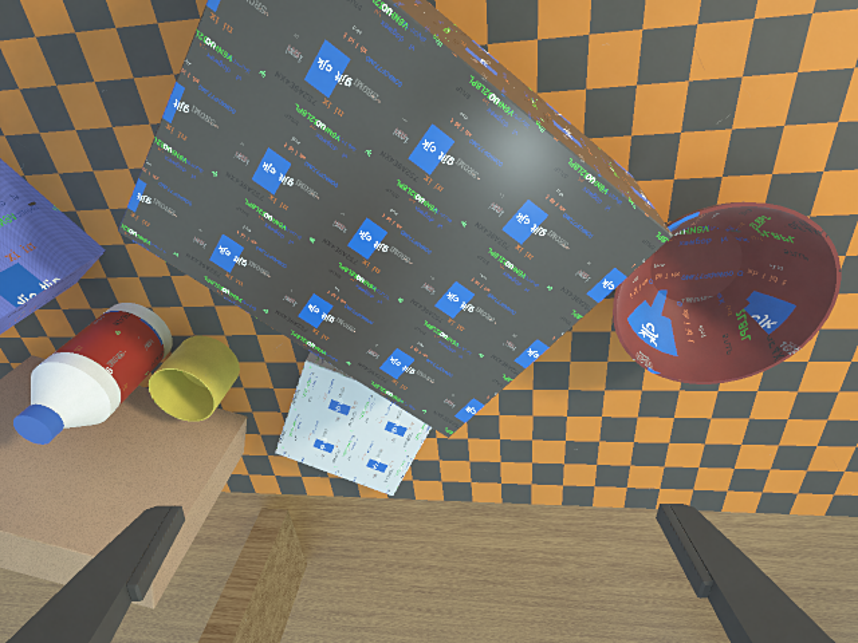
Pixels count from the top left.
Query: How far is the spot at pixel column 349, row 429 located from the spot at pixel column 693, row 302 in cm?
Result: 33.1 centimeters
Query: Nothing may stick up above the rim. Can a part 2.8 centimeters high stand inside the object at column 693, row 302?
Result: Yes
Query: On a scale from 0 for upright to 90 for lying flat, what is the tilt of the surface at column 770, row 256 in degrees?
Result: 37°
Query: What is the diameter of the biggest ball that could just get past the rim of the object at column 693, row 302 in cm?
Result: 13.6 centimeters
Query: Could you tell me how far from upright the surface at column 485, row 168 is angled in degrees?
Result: 90°
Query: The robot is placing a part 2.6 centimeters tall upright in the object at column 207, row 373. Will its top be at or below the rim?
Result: Yes
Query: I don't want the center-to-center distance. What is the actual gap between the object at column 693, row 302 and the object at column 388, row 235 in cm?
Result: 1.7 centimeters
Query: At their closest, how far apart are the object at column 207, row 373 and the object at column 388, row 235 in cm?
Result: 14.6 centimeters
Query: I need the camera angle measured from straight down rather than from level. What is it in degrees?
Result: 33°
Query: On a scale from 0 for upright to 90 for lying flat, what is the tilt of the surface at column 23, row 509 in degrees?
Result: 0°
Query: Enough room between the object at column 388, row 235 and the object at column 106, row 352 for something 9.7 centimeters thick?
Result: Yes
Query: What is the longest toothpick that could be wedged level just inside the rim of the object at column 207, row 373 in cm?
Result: 6.1 centimeters
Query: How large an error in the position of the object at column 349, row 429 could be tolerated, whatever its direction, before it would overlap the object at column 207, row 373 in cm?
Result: 6.2 centimeters
